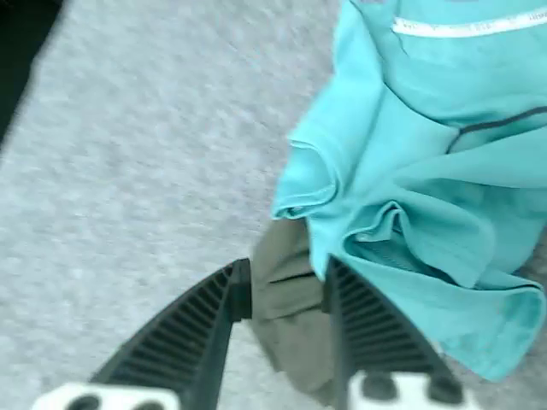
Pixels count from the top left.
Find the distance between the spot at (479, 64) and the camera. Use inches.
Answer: 10.1
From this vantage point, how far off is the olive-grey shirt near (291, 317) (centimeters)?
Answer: 23.7
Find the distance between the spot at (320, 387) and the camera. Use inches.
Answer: 9.5
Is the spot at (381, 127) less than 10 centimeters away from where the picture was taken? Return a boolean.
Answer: False
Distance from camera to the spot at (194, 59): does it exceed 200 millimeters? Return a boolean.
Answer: True
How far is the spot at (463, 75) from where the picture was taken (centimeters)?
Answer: 25.7
